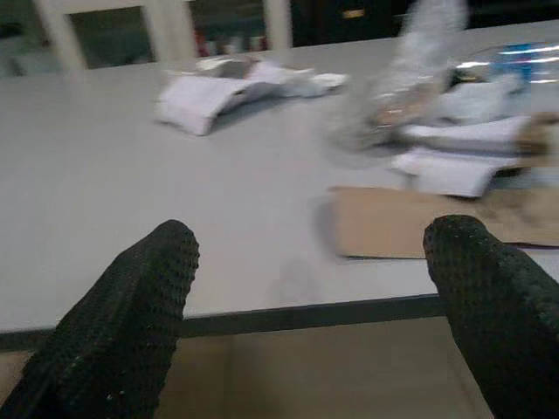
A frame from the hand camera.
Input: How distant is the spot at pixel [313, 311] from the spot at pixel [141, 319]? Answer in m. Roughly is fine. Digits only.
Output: 0.12
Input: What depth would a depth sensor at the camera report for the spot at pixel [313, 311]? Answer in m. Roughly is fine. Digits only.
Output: 0.17
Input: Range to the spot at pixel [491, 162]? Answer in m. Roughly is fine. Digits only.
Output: 0.24
